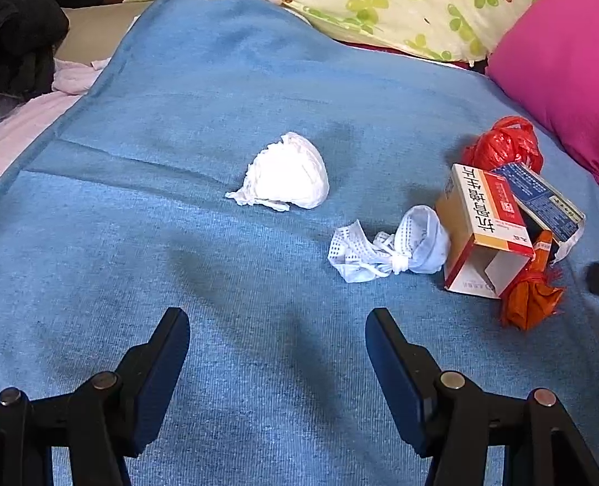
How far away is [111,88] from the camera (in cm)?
36.9

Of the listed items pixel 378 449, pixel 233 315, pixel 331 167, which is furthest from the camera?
pixel 331 167

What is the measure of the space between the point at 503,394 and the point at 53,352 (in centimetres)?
26.7

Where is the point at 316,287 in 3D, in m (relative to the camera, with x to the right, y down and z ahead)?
(0.011, 0.027, 0.206)

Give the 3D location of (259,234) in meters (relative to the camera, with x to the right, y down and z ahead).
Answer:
(-0.026, -0.006, 0.227)

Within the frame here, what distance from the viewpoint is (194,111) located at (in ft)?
1.082

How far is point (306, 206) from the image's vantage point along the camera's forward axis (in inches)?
9.49

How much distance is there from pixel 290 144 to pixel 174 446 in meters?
0.197

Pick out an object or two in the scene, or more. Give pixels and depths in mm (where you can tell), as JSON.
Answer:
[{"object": "white paper ball", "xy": [290, 174], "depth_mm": 225}, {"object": "blue box", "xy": [541, 202], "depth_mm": 220}, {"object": "blue blanket", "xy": [221, 400], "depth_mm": 153}, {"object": "pink pillow", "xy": [591, 69]}, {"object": "red-and-white box", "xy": [483, 229], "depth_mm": 180}, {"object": "orange wrapper", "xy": [530, 301], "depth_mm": 185}]

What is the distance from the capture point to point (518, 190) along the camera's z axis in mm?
232

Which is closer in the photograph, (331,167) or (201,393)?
(201,393)

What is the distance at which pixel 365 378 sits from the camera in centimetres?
17.1

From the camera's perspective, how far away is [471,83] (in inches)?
20.59

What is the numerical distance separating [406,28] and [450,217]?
0.645 m

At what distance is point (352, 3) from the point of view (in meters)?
0.608

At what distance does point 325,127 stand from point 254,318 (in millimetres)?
216

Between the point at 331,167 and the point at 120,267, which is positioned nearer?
the point at 120,267

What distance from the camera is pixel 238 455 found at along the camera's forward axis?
0.138 m
